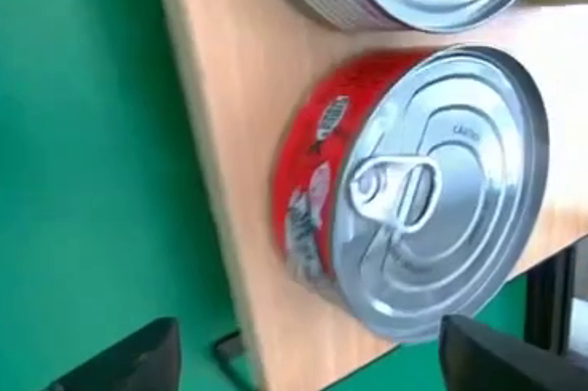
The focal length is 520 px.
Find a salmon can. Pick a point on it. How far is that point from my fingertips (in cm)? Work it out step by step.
Where the fingertips would meet: pixel (309, 340), depth ≈ 10.9 cm
Salmon can: pixel (413, 160), depth ≈ 13.9 cm
Ahead = object depth − fingertip depth = 13.9 − 10.9 = 3.0 cm
Right of the fingertips ≈ 3.0 cm
Down from the fingertips ≈ -4.3 cm
Straight-line distance = √(ahead² + right² + down²) = √(3.0² + 3.0² + (-4.3)²) = 6.0 cm
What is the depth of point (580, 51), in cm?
20.6
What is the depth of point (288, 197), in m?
0.145
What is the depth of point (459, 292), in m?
0.163
